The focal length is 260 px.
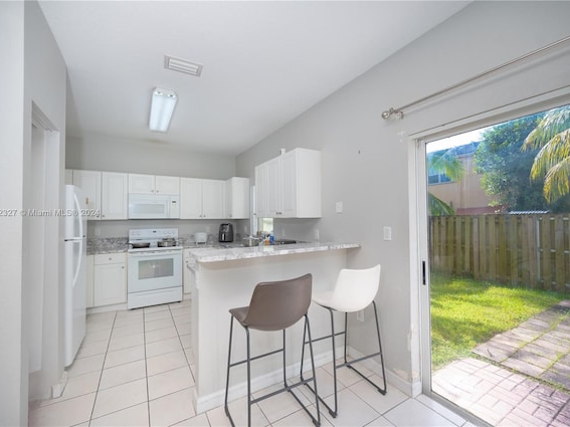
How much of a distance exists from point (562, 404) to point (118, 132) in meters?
5.54

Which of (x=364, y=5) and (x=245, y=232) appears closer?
(x=364, y=5)

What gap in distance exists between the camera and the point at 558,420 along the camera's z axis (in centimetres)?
140

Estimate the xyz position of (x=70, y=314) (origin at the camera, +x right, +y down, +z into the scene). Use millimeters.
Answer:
(-1920, 914, 2407)

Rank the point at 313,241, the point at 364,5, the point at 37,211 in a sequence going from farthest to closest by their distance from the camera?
the point at 313,241
the point at 37,211
the point at 364,5

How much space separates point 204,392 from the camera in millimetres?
1937

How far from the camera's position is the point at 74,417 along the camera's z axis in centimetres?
188

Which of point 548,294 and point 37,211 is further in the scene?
point 37,211

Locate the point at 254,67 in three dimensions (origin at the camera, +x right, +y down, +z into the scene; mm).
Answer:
(-273, -1350, 2426)

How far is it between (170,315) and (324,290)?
2.50m

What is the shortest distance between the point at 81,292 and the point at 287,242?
7.59 feet

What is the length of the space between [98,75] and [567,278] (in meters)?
3.92

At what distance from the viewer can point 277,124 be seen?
3816 millimetres

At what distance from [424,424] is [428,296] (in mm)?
842

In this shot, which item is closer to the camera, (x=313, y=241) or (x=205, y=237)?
(x=313, y=241)

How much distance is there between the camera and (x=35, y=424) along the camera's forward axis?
71.8 inches

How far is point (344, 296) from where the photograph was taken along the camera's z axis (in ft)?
6.18

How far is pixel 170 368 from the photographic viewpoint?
248 centimetres

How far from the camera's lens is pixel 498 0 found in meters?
1.52

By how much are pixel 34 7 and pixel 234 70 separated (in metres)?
1.35

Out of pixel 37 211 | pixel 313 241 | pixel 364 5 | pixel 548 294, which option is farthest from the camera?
pixel 313 241

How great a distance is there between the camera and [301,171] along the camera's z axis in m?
2.98

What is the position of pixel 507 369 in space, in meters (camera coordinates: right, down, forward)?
(1.42, 0.99, 1.61)
